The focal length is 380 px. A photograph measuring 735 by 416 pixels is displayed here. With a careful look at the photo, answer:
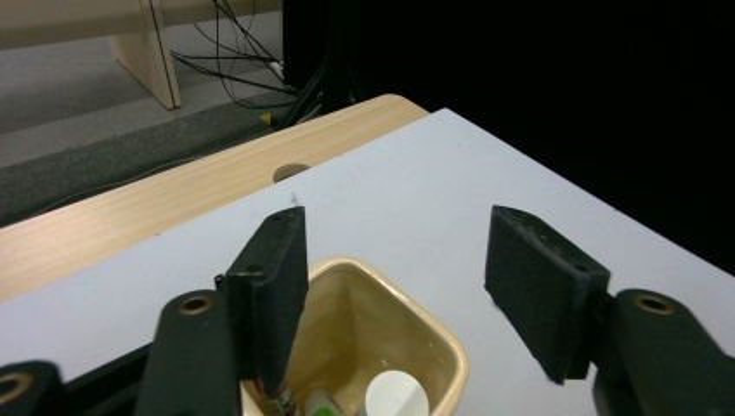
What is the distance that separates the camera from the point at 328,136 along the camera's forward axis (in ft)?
1.576

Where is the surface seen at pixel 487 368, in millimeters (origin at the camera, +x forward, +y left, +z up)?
(271, -87, -116)

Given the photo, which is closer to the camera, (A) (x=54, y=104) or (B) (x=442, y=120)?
(B) (x=442, y=120)

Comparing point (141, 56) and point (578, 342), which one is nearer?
point (578, 342)

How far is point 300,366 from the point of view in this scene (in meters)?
0.215

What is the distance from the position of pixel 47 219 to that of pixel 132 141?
129.9 cm

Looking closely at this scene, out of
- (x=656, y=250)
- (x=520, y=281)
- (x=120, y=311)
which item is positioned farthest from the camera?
(x=656, y=250)

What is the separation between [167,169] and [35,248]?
1.164 meters

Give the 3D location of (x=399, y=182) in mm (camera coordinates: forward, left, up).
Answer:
(404, -34, 27)

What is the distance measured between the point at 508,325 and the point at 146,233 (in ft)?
1.053

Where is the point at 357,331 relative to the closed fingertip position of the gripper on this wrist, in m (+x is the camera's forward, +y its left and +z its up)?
(0.100, 0.015, -0.063)

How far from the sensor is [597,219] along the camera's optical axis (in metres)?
0.406

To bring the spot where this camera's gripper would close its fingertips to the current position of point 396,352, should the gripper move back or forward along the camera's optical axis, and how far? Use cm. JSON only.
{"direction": "forward", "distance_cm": 8.3}

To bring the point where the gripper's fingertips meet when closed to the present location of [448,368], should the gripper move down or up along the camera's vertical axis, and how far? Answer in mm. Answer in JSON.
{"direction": "down", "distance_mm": 61}

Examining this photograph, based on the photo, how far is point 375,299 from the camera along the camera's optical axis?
186 millimetres

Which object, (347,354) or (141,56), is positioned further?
(141,56)

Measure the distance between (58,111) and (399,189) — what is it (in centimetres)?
172.6

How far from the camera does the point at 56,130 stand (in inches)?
56.00

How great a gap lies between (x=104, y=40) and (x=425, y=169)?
7.281 ft

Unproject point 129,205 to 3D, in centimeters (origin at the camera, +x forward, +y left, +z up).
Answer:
(35.5, 22.6, 0.3)

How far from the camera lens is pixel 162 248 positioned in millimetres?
302

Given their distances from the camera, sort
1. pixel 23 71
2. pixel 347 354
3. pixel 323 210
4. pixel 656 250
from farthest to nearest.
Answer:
pixel 23 71 > pixel 656 250 > pixel 323 210 > pixel 347 354

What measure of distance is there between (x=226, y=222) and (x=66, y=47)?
220.8cm

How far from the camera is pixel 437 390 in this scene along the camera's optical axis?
0.559ft

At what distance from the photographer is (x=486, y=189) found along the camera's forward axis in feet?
1.366

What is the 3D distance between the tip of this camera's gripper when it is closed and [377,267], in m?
0.212

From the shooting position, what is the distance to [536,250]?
82 mm
